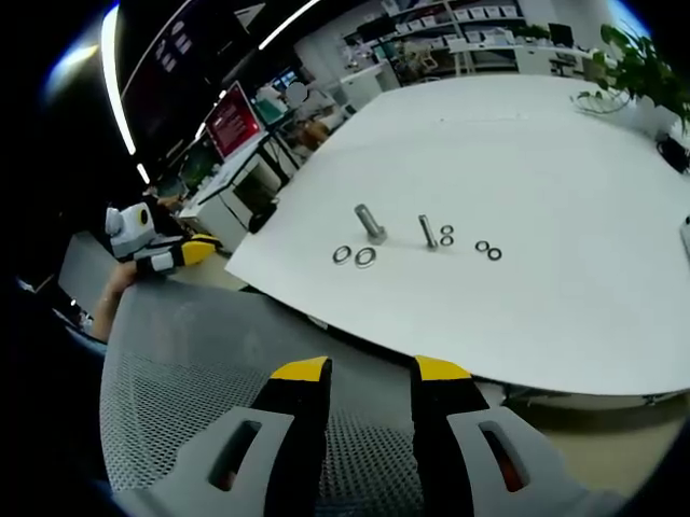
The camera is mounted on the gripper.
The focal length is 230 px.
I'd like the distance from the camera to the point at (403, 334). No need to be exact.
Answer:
The camera is 0.25 m from the point at (403, 334).
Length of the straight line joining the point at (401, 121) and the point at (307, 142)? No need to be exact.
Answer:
Roughly 2.14 m.
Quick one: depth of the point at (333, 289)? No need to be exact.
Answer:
Roughly 0.35 m.
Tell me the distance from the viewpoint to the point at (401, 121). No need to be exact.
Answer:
Estimated at 0.64 m.
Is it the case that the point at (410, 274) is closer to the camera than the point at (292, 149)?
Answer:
yes
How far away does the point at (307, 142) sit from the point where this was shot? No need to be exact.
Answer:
Estimated at 2.41 m.
